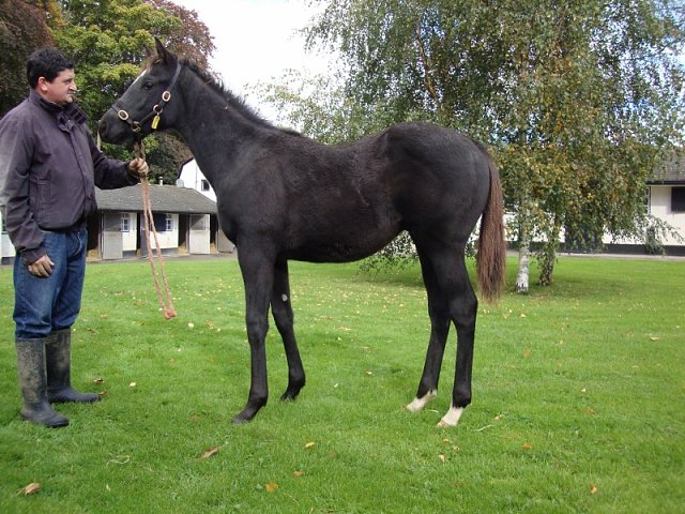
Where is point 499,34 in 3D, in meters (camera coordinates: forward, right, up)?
(12.87, 3.80, 5.38)

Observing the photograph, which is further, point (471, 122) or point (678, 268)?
point (678, 268)

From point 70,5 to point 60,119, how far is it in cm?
3591

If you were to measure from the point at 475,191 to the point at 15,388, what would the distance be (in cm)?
462

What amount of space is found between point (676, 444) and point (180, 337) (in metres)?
6.03

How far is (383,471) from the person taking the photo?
3.53 m

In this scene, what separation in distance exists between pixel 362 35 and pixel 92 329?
11369 mm

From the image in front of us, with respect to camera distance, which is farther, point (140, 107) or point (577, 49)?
point (577, 49)

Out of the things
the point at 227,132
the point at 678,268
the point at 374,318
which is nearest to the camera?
the point at 227,132

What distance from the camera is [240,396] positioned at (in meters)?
5.04

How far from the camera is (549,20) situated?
42.1 ft

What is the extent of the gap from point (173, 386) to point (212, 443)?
62.4 inches

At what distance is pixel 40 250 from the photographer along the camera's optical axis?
406cm

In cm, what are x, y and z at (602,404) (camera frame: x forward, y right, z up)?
(496, 242, -137)

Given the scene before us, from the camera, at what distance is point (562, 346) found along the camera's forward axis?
7613mm

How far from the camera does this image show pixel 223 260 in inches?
1140

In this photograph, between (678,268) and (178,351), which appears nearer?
(178,351)

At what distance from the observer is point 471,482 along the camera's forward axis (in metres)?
3.39

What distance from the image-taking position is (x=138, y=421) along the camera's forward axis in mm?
4363

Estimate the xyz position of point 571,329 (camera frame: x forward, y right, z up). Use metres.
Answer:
(9.13, 3.93, -1.24)

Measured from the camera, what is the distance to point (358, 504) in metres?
3.12

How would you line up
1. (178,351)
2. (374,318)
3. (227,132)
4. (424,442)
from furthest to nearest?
(374,318), (178,351), (227,132), (424,442)

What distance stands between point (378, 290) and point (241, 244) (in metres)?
11.0
